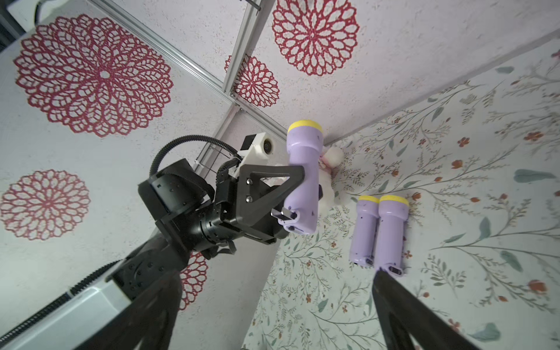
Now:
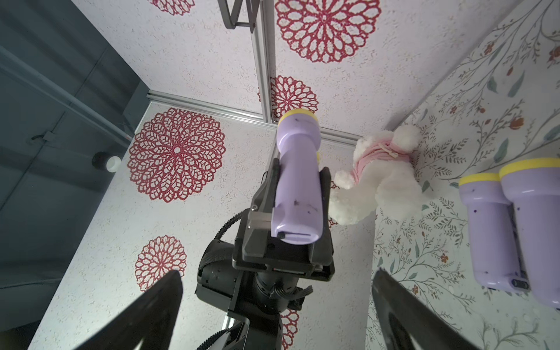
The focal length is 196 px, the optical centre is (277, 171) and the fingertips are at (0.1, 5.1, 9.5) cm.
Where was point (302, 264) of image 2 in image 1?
[266, 235]
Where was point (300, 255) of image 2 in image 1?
[266, 229]
